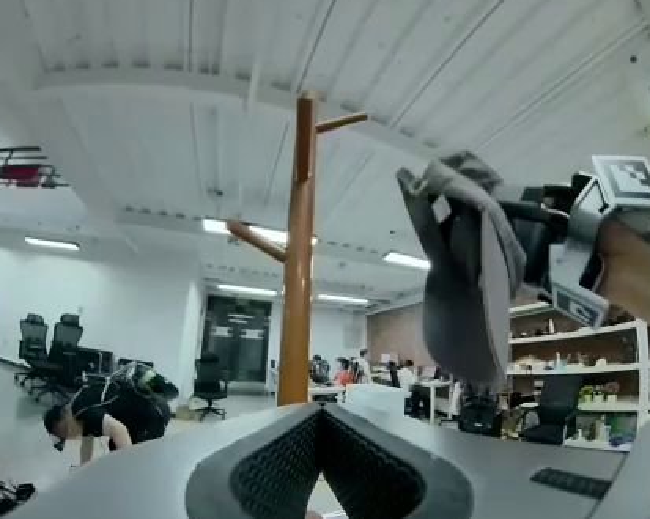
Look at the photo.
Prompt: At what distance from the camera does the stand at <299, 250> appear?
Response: It's 0.26 meters away.

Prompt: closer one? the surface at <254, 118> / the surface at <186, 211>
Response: The surface at <254, 118>, I think.

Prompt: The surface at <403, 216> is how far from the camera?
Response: I'd say 2.80 meters.

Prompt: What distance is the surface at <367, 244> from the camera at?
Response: Close to 3.56 meters.

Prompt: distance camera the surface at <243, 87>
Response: About 1.30 meters from the camera.

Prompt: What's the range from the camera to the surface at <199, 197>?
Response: I'd estimate 2.53 meters.

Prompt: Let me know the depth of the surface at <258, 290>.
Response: 4.79 meters, roughly.

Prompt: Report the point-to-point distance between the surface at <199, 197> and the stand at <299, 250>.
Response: 2.77 meters

